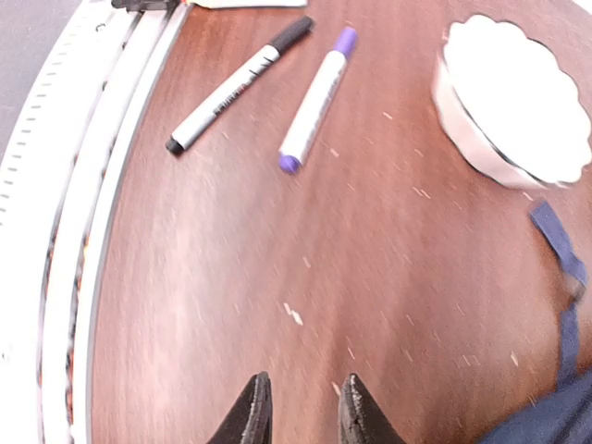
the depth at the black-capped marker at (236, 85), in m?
0.193 meters
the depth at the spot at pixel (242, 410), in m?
0.069 meters
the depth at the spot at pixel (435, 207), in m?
0.190 meters
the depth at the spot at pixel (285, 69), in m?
0.203 meters
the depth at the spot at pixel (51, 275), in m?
0.166 meters
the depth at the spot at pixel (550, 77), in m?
0.180 meters
